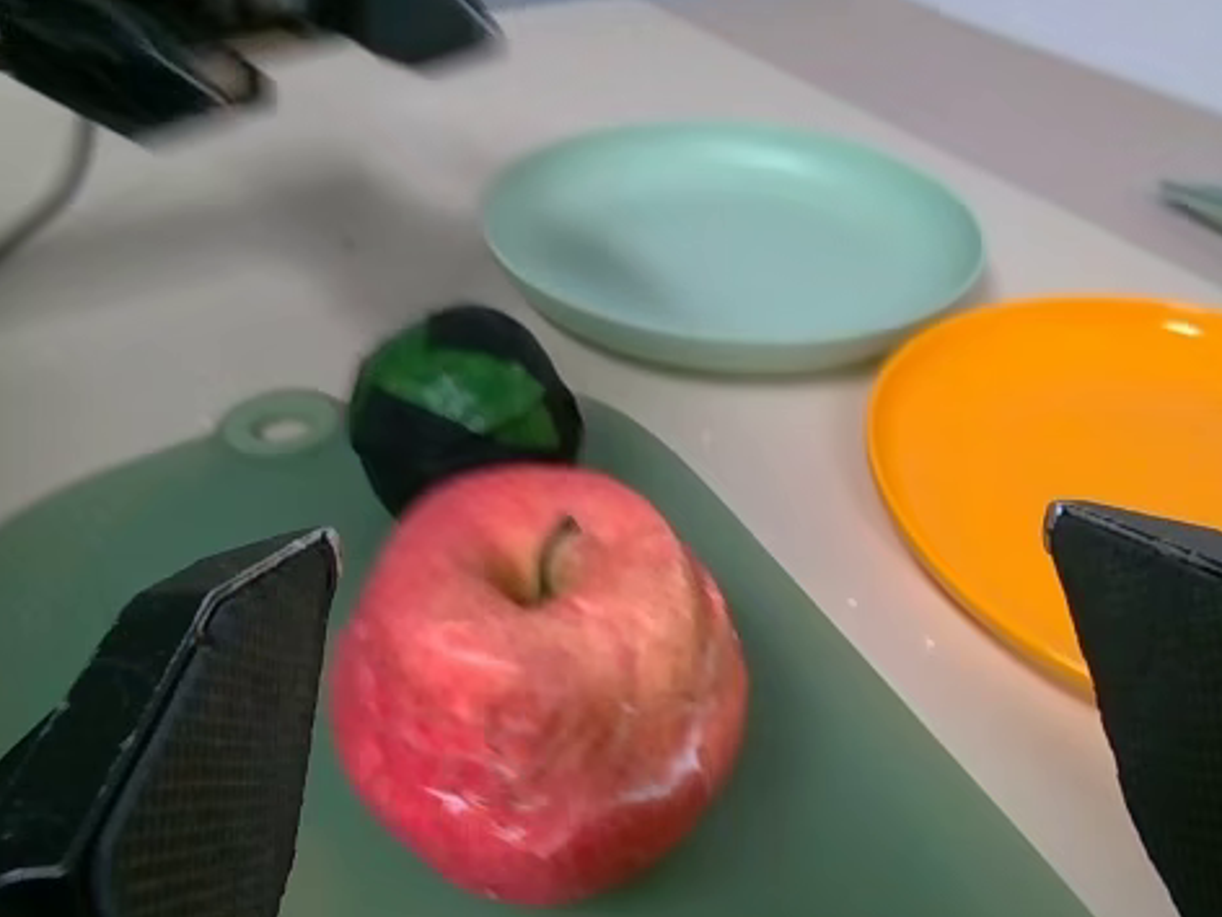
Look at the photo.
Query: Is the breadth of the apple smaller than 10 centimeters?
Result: yes
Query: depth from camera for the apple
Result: The depth is 17.0 centimeters.
